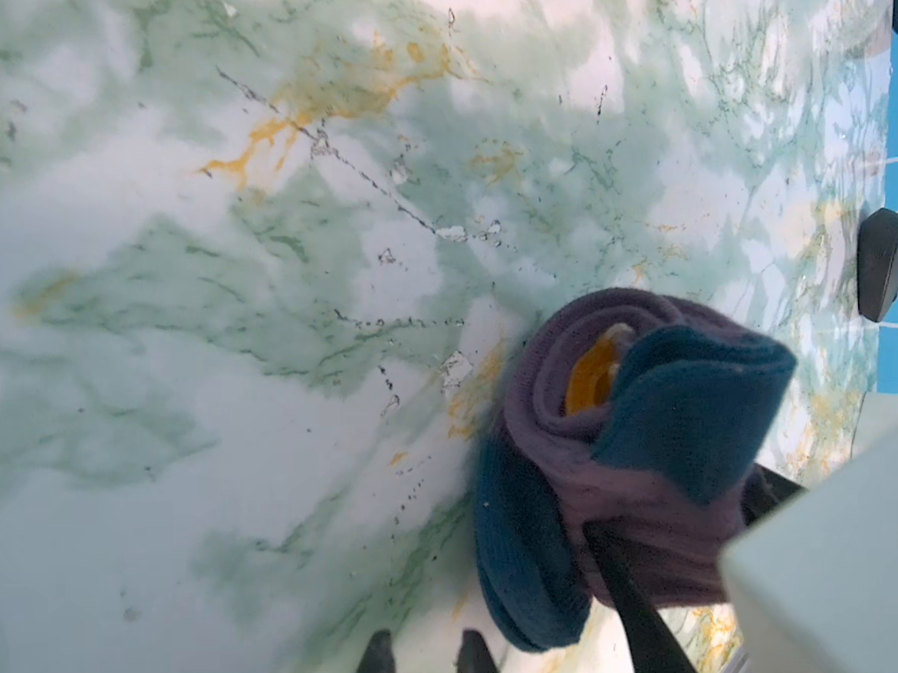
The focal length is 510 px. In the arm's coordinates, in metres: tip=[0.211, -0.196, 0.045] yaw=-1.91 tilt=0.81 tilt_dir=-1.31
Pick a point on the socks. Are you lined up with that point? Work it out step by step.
Socks: pixel (636, 454)
Spot straight below the gripper: (317, 587)
Gap right in the picture ≈ 0.056 m
Gap up in the picture ≈ 0.029 m
Picture right, in the arm's axes = (cos(yaw), sin(yaw)) = (cos(-1.91), sin(-1.91)) = (-0.333, -0.943)
Picture up, in the arm's axes = (-sin(yaw), cos(yaw)) = (0.943, -0.333)
Move = gap right × picture right + gap up × picture up = 0.056 × (-0.333, -0.943) + 0.029 × (0.943, -0.333) = (0.009, -0.062) m
Goal = tip + move = (0.211, -0.196) + (0.009, -0.062) = (0.220, -0.258) m
Length of the move = √(0.009² + (-0.062)²) = 0.063 m
Lined up (within 0.02 m)? 0.063 ≥ 0.02, so no
